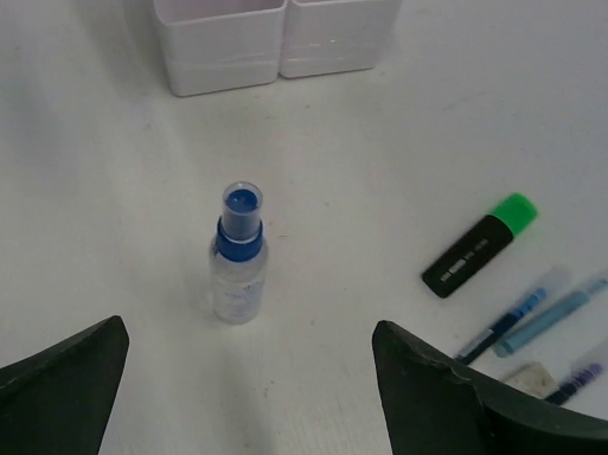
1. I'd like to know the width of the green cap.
2.5 cm
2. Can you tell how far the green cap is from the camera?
34.3 cm
